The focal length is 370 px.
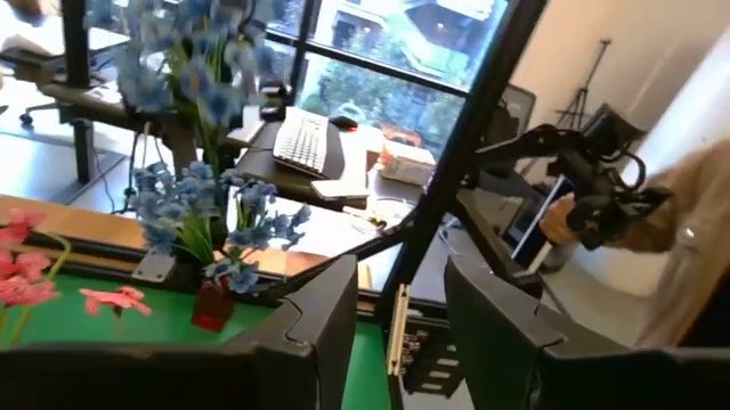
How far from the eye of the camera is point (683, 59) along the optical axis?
9.260 feet

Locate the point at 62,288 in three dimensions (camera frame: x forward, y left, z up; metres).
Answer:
(0.576, 0.484, -0.126)

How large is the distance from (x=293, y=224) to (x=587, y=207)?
0.358 metres

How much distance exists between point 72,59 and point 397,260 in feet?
2.801

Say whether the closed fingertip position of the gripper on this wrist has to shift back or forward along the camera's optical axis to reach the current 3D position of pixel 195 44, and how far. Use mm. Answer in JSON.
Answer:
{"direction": "forward", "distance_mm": 267}

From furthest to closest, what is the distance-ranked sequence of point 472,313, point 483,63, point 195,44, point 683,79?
point 683,79, point 483,63, point 195,44, point 472,313

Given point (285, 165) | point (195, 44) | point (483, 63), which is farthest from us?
point (285, 165)

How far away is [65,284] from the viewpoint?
1.921 feet

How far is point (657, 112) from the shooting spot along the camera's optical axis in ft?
9.779

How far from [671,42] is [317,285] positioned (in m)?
3.856

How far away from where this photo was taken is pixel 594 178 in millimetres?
448

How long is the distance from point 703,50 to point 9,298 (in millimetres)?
3930

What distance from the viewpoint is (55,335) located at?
1.689ft

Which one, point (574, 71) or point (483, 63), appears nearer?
point (483, 63)

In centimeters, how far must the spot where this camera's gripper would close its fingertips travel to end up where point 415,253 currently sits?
53.5

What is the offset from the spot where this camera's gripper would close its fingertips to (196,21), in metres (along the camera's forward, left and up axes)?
(0.260, 0.184, 0.209)

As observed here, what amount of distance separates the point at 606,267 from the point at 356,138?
2.796 metres

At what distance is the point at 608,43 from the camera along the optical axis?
302.0 cm

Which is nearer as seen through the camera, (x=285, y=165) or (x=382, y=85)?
(x=285, y=165)

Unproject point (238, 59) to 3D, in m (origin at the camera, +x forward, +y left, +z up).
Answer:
(0.394, 0.139, 0.160)

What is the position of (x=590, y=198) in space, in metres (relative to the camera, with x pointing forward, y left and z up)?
(0.441, -0.267, 0.012)

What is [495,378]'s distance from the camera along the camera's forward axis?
0.236 feet

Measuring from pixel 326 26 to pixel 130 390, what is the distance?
3.436 metres

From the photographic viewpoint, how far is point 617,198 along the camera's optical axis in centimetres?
43.0

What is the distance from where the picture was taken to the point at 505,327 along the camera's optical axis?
0.219 feet

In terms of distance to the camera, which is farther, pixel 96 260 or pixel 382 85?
pixel 382 85

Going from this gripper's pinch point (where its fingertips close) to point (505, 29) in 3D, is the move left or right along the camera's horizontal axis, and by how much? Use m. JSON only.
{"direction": "right", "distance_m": 0.159}
